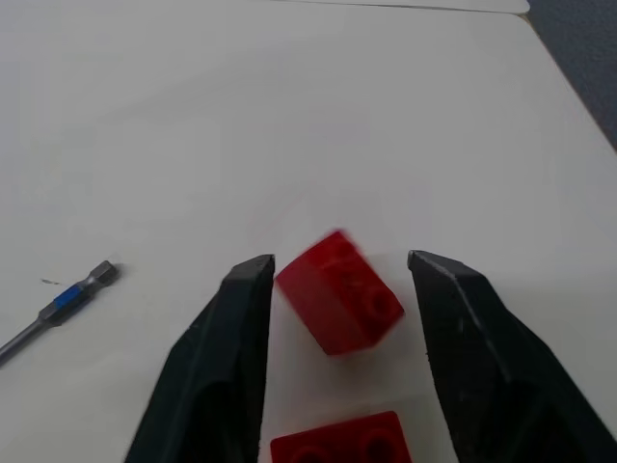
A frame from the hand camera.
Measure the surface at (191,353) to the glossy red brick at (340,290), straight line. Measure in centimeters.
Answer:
4.3
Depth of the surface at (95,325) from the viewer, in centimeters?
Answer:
11.0
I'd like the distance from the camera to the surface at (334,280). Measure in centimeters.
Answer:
9.7
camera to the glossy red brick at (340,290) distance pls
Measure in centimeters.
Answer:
9.6
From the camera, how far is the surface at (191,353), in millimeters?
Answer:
65
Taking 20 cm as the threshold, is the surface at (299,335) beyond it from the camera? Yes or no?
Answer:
no
